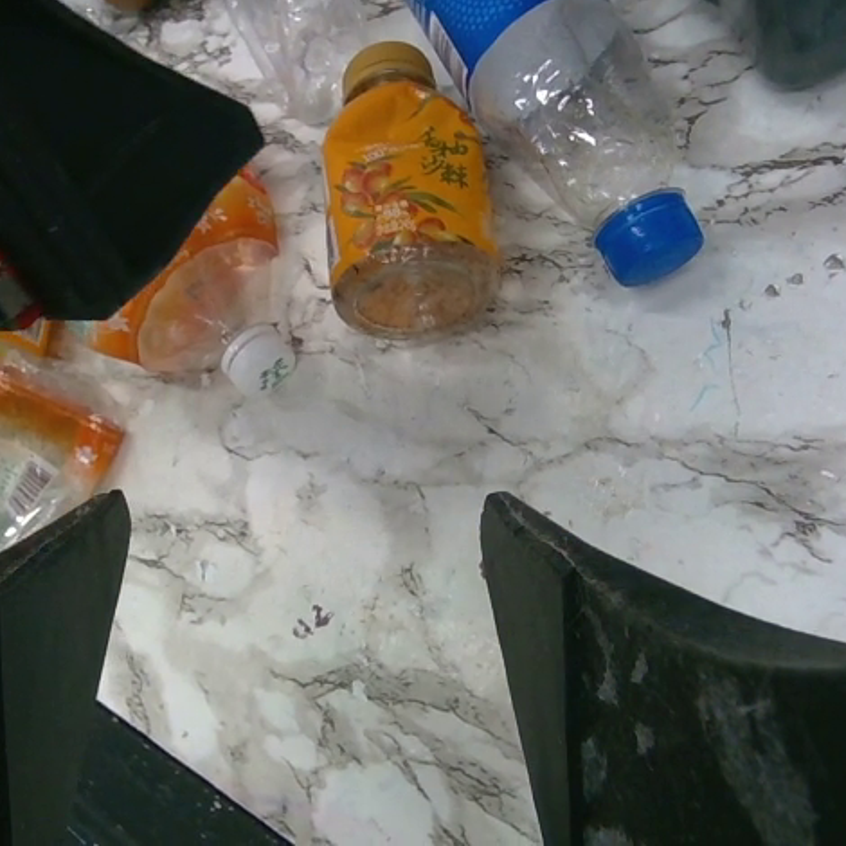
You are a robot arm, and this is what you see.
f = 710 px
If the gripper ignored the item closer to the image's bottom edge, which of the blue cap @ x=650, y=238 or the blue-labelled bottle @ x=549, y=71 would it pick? the blue-labelled bottle
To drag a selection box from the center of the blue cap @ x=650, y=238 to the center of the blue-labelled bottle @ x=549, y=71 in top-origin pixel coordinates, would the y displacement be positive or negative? negative
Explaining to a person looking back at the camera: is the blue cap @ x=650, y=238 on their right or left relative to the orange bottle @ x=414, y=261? left
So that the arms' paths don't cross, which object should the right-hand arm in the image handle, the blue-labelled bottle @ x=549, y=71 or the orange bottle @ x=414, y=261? the blue-labelled bottle
